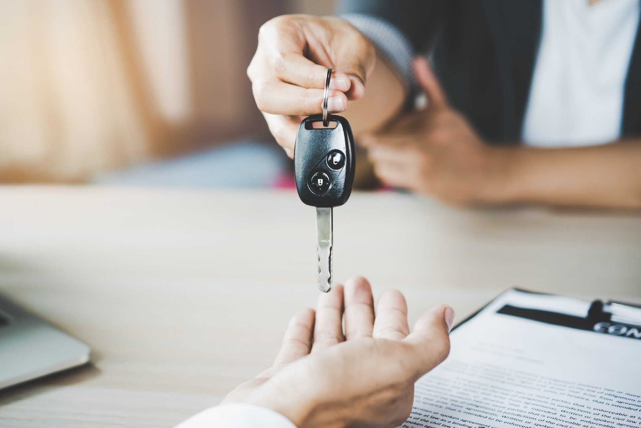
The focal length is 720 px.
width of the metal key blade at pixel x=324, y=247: 0.8 centimetres
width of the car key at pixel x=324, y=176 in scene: 3.1 centimetres
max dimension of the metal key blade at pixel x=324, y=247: 4.6 centimetres
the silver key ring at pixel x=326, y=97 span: 3.2 centimetres
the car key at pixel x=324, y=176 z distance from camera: 38.7 centimetres
